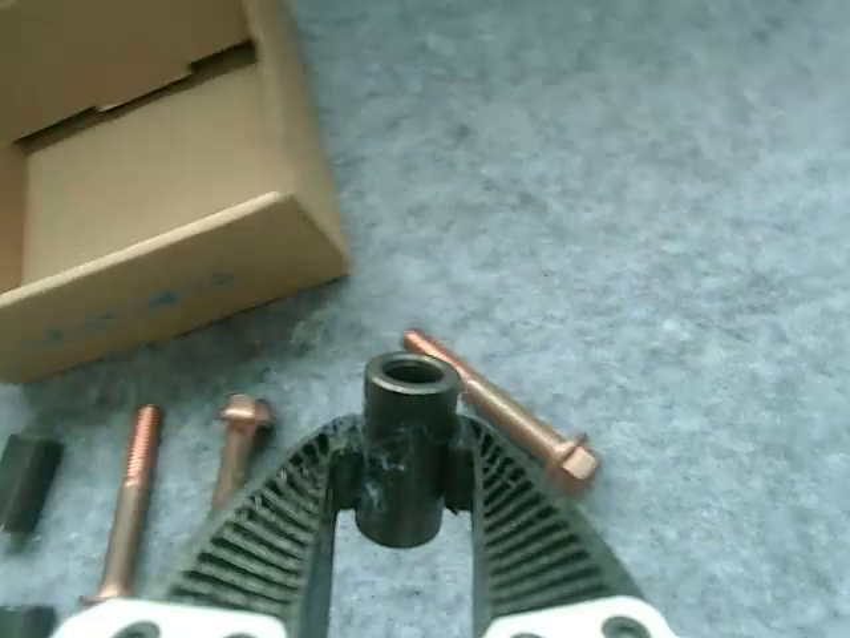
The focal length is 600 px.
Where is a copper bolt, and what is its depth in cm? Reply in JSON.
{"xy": [571, 461], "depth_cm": 16.7}
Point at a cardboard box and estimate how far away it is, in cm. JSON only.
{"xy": [164, 212], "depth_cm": 25.8}
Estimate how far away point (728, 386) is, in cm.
17.7
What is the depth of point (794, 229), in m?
0.19
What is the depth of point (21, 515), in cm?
21.2
